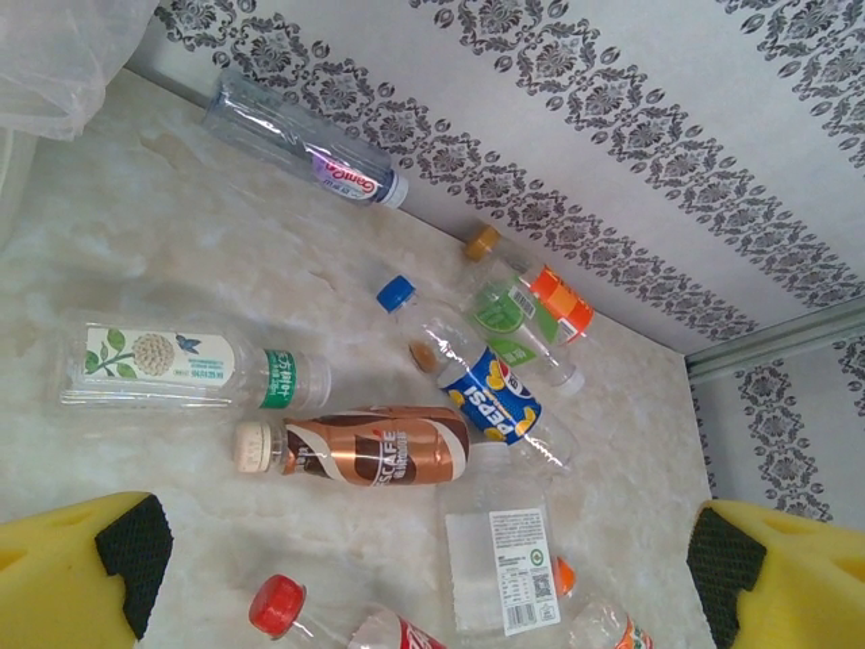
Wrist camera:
1. Would a gripper entering from the left border of the photo reach the cap at pixel column 275, row 609 sooner than one entering from the right border?
yes
2. Suppose someone pokes the cap at pixel column 275, row 609 so it slides left in the picture; does it go toward the centre or away from the centre of the frame?
away from the centre
